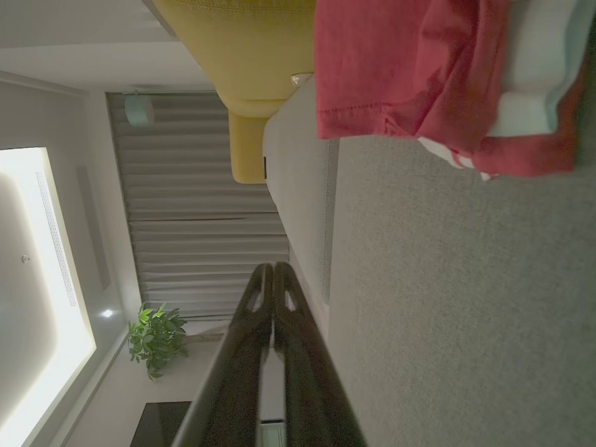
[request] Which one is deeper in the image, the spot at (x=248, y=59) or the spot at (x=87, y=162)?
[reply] the spot at (x=87, y=162)
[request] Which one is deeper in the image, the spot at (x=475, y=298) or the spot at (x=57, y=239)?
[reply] the spot at (x=57, y=239)
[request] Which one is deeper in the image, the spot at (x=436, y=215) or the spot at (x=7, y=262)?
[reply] the spot at (x=7, y=262)
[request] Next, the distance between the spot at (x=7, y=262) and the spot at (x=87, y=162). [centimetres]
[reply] 159.8 centimetres
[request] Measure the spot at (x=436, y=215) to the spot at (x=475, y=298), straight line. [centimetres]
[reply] 5.3 centimetres
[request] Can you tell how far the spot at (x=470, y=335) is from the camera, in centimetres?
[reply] 16.3 centimetres
